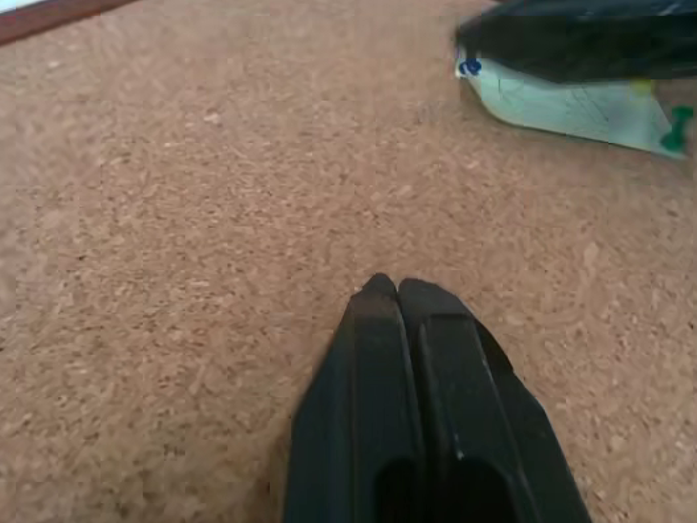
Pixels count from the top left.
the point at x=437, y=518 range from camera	61 mm.
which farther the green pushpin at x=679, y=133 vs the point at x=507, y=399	The green pushpin at x=679, y=133.
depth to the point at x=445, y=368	69 mm.
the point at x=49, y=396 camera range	88 mm.
